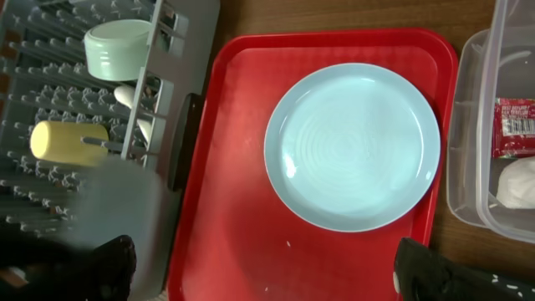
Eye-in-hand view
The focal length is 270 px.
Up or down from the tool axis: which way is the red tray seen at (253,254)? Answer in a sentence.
In the tool frame, the vertical direction toward the red tray seen at (253,254) is down.
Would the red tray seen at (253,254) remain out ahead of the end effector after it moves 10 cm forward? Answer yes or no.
yes
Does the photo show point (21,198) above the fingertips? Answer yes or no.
Yes.
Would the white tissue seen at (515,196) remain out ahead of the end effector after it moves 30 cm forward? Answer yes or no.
no
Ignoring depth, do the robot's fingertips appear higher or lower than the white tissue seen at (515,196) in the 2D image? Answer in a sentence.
In the 2D image, the robot's fingertips appear lower than the white tissue seen at (515,196).
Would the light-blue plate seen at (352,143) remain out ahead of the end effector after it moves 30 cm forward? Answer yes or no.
no
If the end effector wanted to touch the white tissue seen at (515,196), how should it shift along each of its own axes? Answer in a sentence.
The hand-frame displacement from the fingertips to the white tissue seen at (515,196) is 202 mm to the right, 53 mm down and 112 mm forward.
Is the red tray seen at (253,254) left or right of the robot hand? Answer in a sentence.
From the hand's current position, the red tray seen at (253,254) is to the left.
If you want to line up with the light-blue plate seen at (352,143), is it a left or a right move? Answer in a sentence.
The light-blue plate seen at (352,143) lies to the gripper's right.
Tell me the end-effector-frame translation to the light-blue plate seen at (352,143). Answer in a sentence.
In the end effector's own frame, reaching the light-blue plate seen at (352,143) takes a move of 97 mm to the right, 50 mm down and 211 mm forward.
